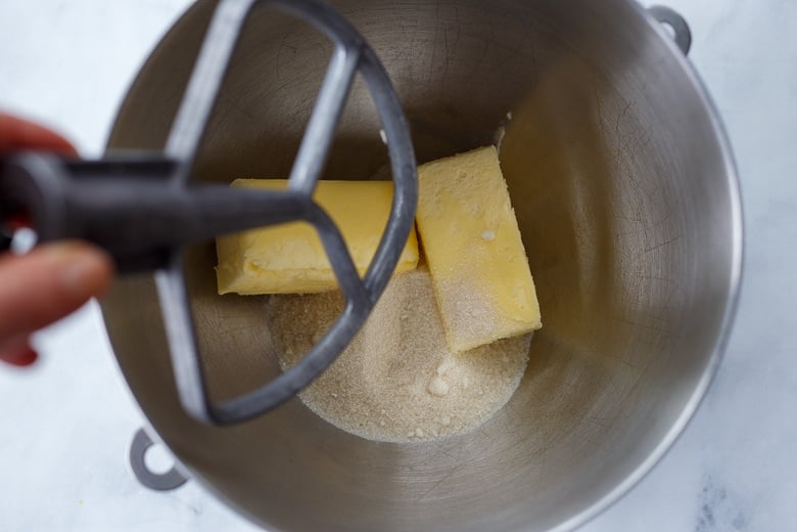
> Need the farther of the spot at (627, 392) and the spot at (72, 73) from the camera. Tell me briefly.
The spot at (72, 73), by depth.
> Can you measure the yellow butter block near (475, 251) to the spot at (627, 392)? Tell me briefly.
I'd say 87 mm.
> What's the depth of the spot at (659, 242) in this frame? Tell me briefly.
It's roughly 444 mm from the lens.
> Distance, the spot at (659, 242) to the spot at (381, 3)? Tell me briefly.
The distance is about 147 mm.
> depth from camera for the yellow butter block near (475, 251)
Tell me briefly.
476 mm from the camera.
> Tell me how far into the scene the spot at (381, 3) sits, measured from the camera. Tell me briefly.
That's 454 mm.
